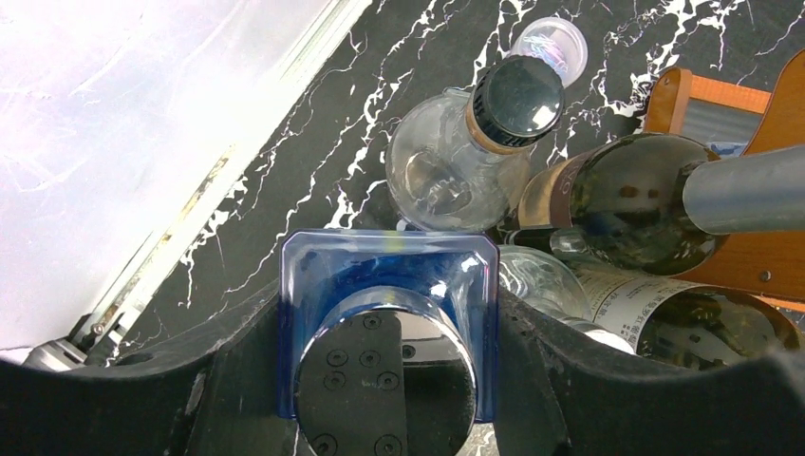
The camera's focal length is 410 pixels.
Operator: Would a rightward sideways sweep of the gripper, in the camera's view, be the direction that could clip the dark wine bottle at <638, 204>?
Robot: yes
Operator: Advising a photographer using on-camera flash on two matching objects: which risks being overexposed, the blue bottle at <415, 275> or the dark wine bottle at <638, 204>?
Robot: the blue bottle
Operator: To get the dark wine bottle at <638, 204> sliding toward the blue bottle at <415, 275>, which side of it do I hit, right or left, camera view?
Robot: right
Operator: Suppose a haze effect is added that grows stronger toward the bottom of the picture; which of the blue bottle at <415, 275> or the dark wine bottle at <638, 204> looks hazier?
Robot: the blue bottle
